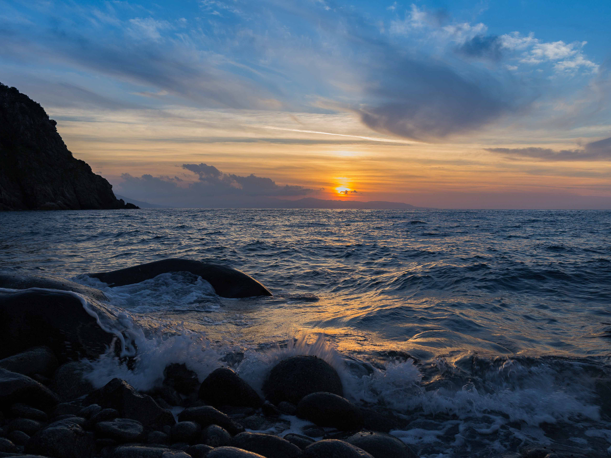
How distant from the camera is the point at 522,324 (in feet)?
22.8

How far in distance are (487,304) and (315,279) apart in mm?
5015

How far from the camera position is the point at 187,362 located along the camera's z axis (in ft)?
14.6

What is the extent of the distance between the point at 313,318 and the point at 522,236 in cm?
2255

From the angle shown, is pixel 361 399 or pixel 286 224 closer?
pixel 361 399

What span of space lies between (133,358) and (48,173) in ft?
247

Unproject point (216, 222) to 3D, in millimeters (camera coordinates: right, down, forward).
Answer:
(-10512, -794, 41797)

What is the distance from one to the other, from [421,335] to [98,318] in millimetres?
5122

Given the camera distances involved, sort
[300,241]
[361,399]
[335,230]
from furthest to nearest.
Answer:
[335,230], [300,241], [361,399]

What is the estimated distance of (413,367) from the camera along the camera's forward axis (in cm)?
473

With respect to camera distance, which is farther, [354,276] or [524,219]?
[524,219]

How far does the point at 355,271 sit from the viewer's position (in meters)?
12.9

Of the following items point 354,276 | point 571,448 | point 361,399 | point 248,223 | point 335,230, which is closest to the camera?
point 571,448

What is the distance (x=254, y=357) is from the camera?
15.8ft

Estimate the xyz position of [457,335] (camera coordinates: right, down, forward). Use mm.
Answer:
(2624, 1848, 6204)

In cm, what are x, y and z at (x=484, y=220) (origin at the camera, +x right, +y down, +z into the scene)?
(2456, -115, 4964)

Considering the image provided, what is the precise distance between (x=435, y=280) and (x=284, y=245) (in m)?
10.3

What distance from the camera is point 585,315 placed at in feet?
24.7

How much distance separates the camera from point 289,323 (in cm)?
684

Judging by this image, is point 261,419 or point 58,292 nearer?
point 261,419

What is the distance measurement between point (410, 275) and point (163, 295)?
7.39 meters

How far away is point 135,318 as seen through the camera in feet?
20.1

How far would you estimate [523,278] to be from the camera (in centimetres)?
1102
